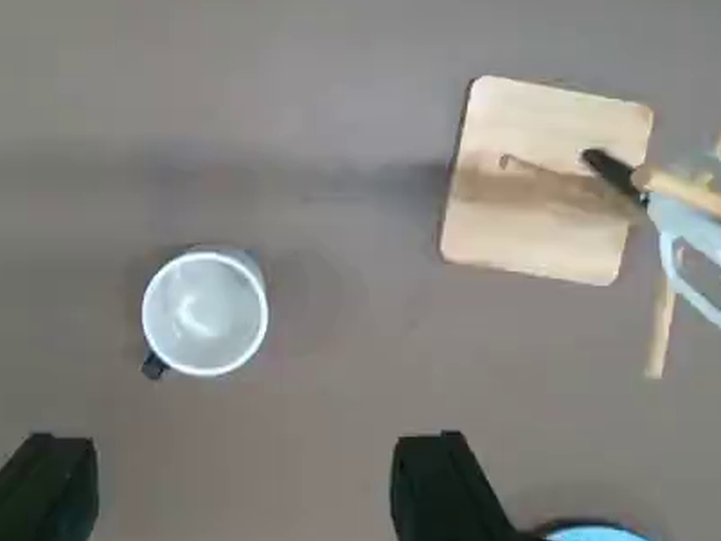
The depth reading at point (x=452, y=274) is 62.9 cm.
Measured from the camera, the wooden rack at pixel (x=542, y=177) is 60.9 cm away.
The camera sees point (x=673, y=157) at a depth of 63.0 cm.
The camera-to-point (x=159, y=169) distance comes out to 58.5 cm.
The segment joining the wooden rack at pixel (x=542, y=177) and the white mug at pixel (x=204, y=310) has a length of 31.2 cm.
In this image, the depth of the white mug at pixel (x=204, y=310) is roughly 59.6 cm.
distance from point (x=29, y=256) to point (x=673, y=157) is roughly 57.1 cm
